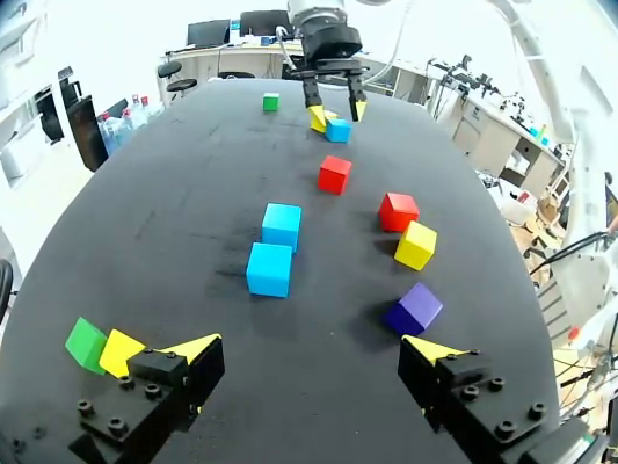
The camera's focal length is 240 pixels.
how far between the surface at (415,396) and the purple cube located at (415,307)
(Unit: centimetres) Roughly is fine.
10
Which of the surface at (473,371) and the purple cube located at (415,307) is the camera farther from?
purple cube located at (415,307)
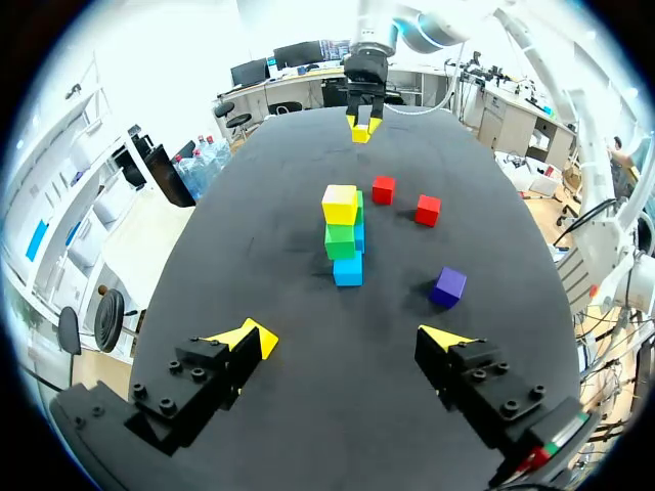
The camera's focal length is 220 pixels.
how far between the light-blue cubes located at (348,270) and the surface at (334,90)
(Unit: centimetres) Roughly is fine.
252
Which of the light-blue cubes located at (348,270) and the surface at (334,90) is the camera farther from?
surface at (334,90)
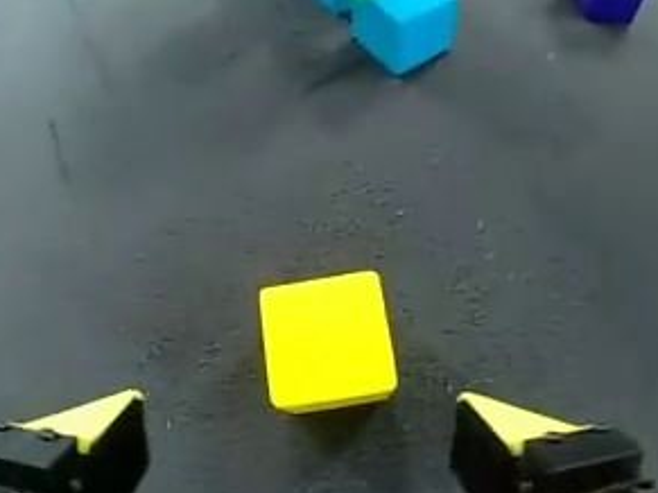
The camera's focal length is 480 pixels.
how far between the surface at (272,277) and the loose yellow cube located at (326,338)
(Unit: centimetres) Roughly is fine.
4
Which of the loose yellow cube located at (326,338) and the surface at (75,403) is the camera farther from?
surface at (75,403)
